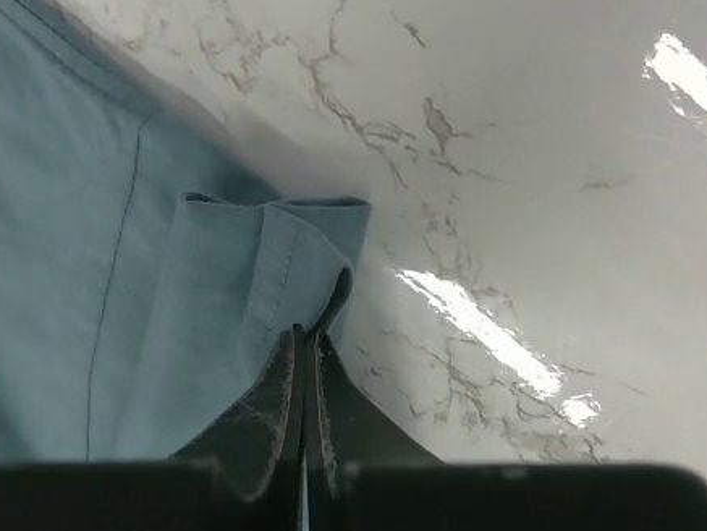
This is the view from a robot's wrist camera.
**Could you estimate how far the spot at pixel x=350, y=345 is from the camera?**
18.6 cm

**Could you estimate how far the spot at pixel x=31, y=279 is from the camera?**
21.1 cm

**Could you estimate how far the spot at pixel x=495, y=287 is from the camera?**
16.6 cm

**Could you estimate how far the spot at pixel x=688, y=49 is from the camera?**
13.3 cm

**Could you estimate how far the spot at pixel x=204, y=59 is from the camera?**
16.5 cm

